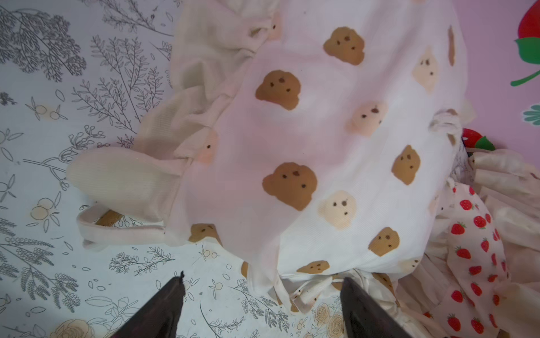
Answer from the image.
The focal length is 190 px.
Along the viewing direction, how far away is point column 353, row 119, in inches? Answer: 6.7 inches.
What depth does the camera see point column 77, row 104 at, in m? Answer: 0.163 metres.
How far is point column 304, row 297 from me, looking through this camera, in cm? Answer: 24.8 centimetres.
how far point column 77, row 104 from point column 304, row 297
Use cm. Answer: 31.3 centimetres.
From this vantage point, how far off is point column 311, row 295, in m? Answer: 0.250 metres.
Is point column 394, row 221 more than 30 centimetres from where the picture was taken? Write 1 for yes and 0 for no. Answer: 0
